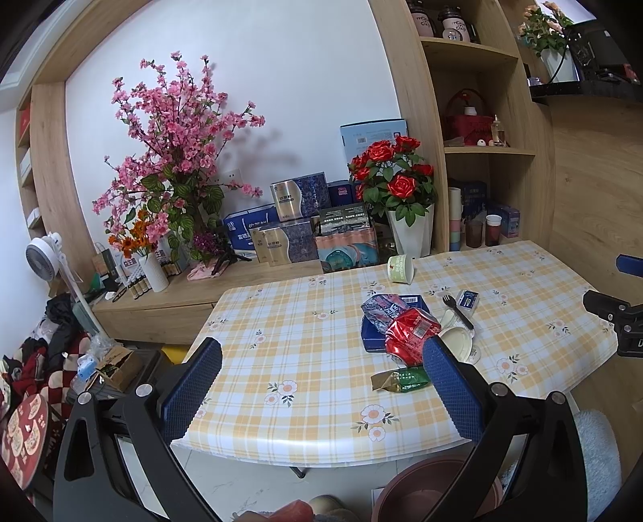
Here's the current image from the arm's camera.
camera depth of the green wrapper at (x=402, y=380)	37.4 cm
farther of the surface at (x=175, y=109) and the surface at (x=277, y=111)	the surface at (x=277, y=111)
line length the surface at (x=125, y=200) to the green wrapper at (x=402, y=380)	108.5 cm
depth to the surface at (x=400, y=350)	39.6 cm
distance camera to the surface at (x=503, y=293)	51.9 cm
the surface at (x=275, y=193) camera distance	91.9 cm
